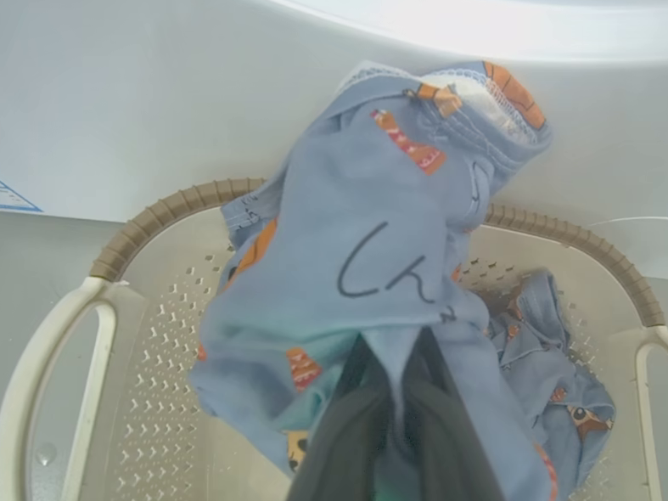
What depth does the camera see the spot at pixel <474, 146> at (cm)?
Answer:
~12.4 cm
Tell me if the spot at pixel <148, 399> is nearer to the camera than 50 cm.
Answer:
yes
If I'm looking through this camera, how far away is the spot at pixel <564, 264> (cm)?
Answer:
~23.0 cm
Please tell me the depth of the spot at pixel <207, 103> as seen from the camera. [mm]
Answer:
~183 mm
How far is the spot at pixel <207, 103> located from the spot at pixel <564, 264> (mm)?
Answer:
~205 mm
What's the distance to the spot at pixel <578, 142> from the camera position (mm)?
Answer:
~178 mm
